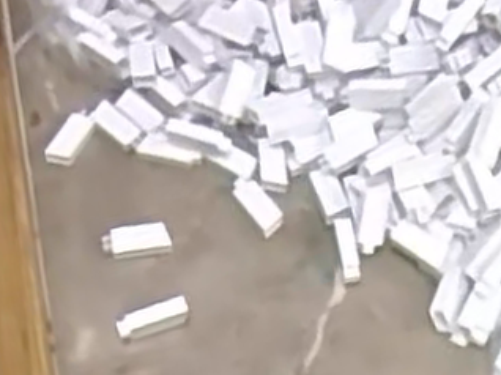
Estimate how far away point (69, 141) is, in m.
0.447
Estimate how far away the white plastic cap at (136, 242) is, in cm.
42.6
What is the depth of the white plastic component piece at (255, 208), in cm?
43.5
